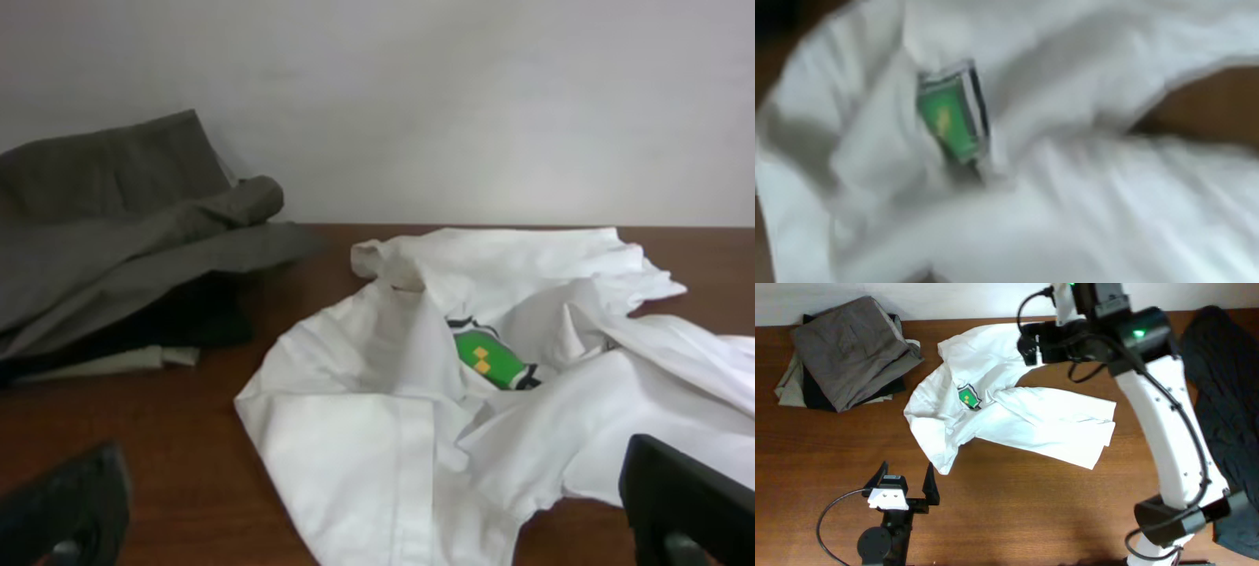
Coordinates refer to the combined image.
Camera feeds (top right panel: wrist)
Tell me which of the green badge at pixel (955, 105) and the white shirt at pixel (1109, 151) is more distant from the lens. The green badge.
Would you mind estimating how wide the green badge at pixel (955, 105) is? Round it. Say it as you would aloud. Five centimetres.
What is the maximum extent of the green badge at pixel (955, 105)? Round it. Say it as you would aloud. Eight centimetres.
Estimate the real-world distance between the white shirt at pixel (1109, 151) and the green badge at pixel (955, 105). Round it. Say it as you would aloud. Thirteen centimetres.
